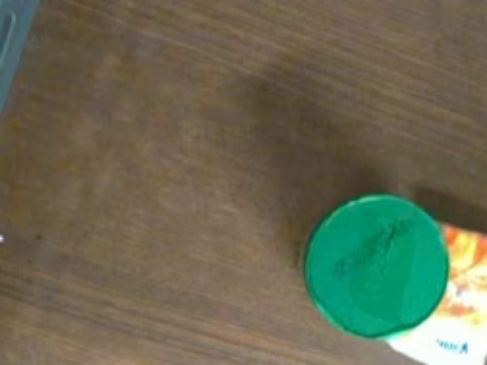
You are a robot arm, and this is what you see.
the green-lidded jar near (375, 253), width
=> 65mm
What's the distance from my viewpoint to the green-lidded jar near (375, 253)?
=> That's 286mm.
